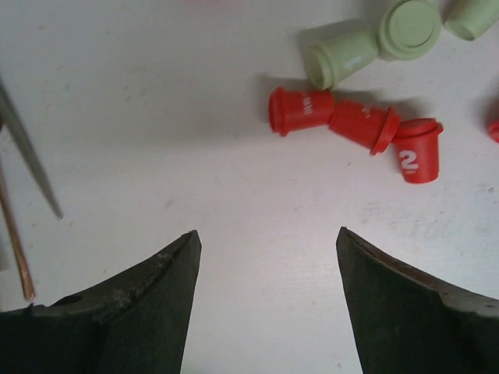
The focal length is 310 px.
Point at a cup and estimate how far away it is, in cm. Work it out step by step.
Location: (331, 60)
Opposite edges: (306, 70), (378, 50)
Span in pixels = sqrt((378 - 306)^2 + (70 - 50)^2) = 75 px
Real span ≈ 5.0 cm
Depth = focal length * real span / span in pixels = 310 * 5.0 / 75 = 20.7 cm
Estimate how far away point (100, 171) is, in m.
0.269
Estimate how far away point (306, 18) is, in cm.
22.7
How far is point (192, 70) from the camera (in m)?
0.243
